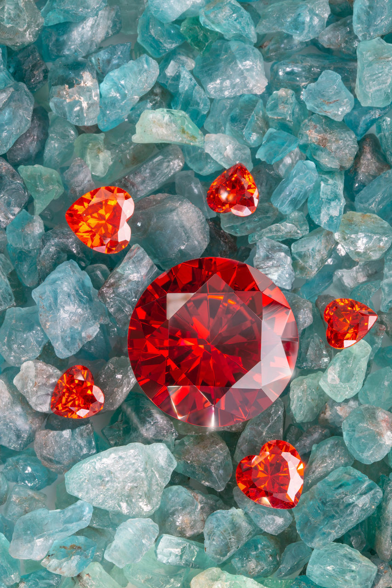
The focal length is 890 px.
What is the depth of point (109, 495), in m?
0.105
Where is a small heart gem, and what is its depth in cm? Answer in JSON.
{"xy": [102, 218], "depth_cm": 10.7}
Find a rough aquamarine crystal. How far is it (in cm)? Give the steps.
Position in the image: (123, 478)
Endpoints: (66, 486), (173, 468)
Apparent size = √((173 − 66)² + (486 − 468)²) = 109 px
Physical size ≈ 1.3 cm
Distance = focal length × physical size ÷ apparent size = 890 × 1.3 ÷ 109 = 10.6 cm
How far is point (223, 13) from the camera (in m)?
0.110
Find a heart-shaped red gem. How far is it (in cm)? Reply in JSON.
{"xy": [272, 476], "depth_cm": 10.5}
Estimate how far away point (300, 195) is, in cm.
11.0
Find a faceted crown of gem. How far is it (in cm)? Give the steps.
Position in the image: (213, 342)
Endpoints: (130, 318), (294, 365)
Apparent size = √((294 − 130)² + (365 − 318)²) = 171 px
Physical size ≈ 2.0 cm
Distance = focal length × physical size ÷ apparent size = 890 × 2.0 ÷ 171 = 10.4 cm
